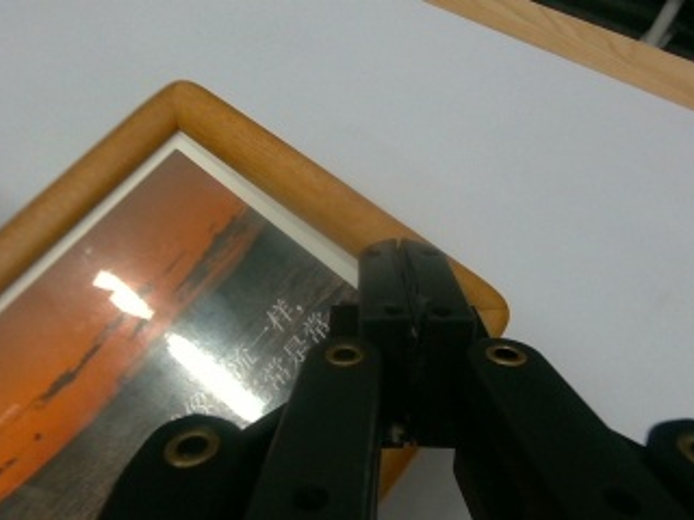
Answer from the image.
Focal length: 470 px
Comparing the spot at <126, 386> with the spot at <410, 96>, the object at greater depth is the spot at <410, 96>.
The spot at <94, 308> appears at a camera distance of 12.3 cm.
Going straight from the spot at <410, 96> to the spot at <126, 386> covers 19.6 cm.
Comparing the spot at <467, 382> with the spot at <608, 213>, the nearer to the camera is the spot at <467, 382>.
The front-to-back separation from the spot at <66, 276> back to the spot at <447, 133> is 10.1 cm.
